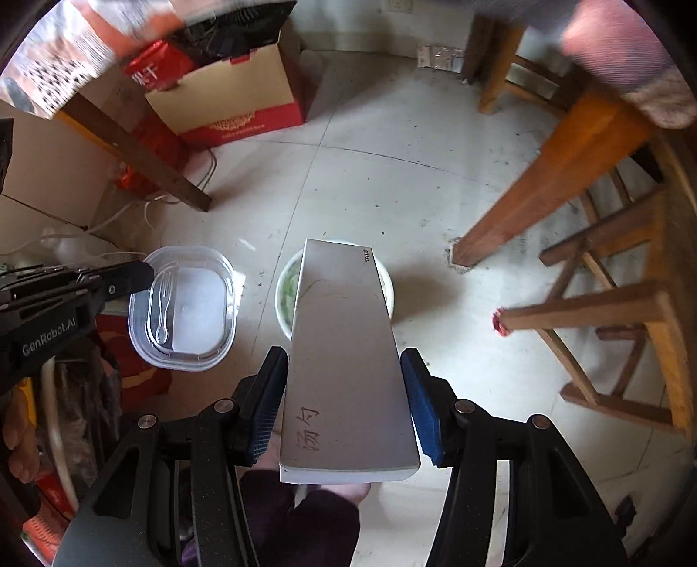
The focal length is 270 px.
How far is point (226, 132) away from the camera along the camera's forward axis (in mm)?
621

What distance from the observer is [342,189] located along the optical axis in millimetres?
607

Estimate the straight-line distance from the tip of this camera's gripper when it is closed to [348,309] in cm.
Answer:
2.7

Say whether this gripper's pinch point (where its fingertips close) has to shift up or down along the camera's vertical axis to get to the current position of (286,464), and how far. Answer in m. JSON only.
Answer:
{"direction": "down", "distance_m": 0.022}

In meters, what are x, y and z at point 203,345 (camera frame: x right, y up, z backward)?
(-0.085, -0.035, -0.147)

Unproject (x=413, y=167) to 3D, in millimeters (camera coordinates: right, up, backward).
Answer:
(179, 297, -596)

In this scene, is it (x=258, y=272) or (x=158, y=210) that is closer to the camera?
(x=258, y=272)

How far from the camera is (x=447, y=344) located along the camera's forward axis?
53.5cm

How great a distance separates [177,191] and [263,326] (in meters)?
0.39

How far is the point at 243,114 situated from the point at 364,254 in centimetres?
63.4

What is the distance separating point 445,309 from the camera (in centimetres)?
54.5

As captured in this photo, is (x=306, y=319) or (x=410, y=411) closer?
(x=410, y=411)

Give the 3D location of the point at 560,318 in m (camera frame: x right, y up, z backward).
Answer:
(0.326, -0.044, -0.298)

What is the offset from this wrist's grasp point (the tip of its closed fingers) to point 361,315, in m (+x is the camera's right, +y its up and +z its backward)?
(0.009, 0.023, -0.008)

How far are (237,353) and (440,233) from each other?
1.774 ft

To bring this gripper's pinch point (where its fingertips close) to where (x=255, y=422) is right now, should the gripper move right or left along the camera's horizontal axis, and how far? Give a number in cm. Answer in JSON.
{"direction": "left", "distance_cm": 2.8}

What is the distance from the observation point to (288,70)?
46.1 centimetres

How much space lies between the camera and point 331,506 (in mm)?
393

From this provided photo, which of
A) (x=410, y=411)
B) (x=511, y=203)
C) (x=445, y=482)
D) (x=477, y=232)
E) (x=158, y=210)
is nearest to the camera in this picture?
(x=410, y=411)

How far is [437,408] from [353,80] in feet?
2.97

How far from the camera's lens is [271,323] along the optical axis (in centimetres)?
58.3

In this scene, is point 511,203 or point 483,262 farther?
point 483,262

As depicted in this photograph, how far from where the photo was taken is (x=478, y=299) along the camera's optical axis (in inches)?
21.23

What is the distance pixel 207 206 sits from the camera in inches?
25.20

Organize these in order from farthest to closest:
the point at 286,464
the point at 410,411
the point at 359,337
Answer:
the point at 359,337
the point at 410,411
the point at 286,464

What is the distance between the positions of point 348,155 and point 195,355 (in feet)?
2.02

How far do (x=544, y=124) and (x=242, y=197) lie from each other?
0.99 metres
